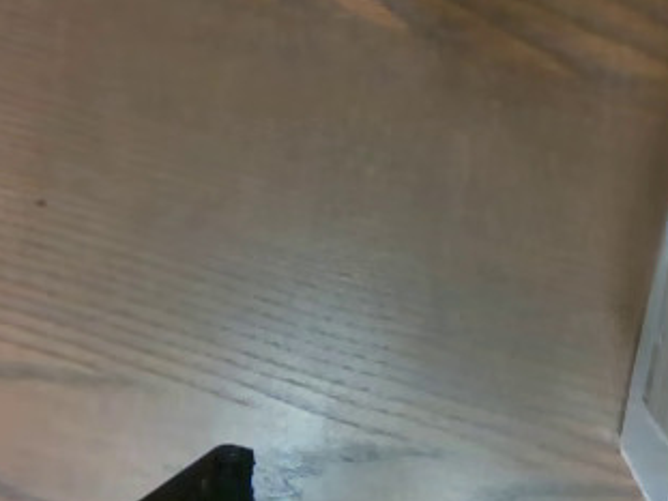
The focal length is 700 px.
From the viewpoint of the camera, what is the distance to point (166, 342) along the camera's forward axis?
334 millimetres

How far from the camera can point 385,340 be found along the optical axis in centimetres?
32.3

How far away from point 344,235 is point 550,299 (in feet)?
0.33

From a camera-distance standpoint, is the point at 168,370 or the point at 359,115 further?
the point at 168,370

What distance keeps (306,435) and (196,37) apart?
184 mm

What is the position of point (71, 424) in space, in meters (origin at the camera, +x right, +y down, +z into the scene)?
(-0.115, 0.078, 0.343)

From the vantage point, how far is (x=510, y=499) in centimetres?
32.4

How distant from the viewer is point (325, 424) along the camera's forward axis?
0.33 metres

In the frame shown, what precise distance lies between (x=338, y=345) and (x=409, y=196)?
0.246ft

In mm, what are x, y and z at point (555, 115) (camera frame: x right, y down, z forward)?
(100, -61, 302)

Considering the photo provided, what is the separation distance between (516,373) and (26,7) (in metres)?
0.27

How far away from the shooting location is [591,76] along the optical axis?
29.9 cm

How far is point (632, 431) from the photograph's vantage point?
305 millimetres

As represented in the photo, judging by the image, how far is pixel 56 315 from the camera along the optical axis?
33.8 centimetres

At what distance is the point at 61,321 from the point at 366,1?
19.6cm

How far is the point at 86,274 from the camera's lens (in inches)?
13.17

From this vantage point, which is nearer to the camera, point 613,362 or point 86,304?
point 613,362

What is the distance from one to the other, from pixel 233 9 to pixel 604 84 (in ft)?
0.55

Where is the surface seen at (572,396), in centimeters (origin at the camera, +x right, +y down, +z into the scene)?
(11.2, 6.9, 31.6)

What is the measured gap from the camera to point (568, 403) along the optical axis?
1.037 ft
